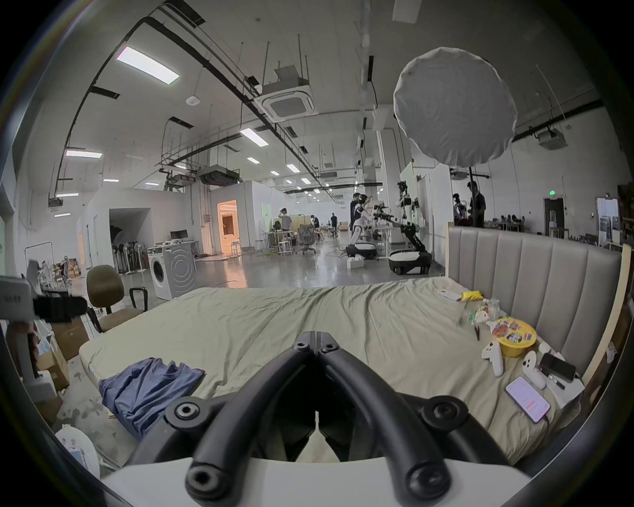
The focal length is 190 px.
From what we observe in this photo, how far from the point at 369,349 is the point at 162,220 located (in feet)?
27.32

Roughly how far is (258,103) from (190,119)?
439.0cm

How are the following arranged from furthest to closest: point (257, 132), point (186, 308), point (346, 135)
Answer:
point (346, 135), point (257, 132), point (186, 308)

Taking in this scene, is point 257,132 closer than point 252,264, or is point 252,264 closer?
point 257,132

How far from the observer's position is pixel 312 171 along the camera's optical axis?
24.969 feet

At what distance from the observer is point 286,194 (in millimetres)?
7625

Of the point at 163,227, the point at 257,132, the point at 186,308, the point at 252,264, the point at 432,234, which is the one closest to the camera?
the point at 186,308

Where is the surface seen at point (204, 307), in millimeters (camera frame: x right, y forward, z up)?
(-679, 970, -328)

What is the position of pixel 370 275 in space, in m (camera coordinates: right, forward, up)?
(0.915, 3.102, -0.369)

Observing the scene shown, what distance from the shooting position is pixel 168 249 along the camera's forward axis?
2.16 m

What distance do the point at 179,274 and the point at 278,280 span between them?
1.73 metres

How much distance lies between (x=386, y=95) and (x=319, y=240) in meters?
5.74

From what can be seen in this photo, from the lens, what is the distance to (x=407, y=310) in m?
0.78

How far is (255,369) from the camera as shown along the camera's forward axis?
488mm

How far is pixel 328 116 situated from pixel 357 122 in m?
1.22

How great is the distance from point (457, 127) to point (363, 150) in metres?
7.11

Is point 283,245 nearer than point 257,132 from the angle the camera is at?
No

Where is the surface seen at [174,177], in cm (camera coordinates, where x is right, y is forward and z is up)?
(-583.1, 575.1, 311.3)

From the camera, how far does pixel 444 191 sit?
243.5 cm

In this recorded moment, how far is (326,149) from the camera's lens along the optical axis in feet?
25.14

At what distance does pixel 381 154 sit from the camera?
5.60m

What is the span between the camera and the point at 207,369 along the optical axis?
1.514ft

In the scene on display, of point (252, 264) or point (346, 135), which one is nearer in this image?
point (252, 264)
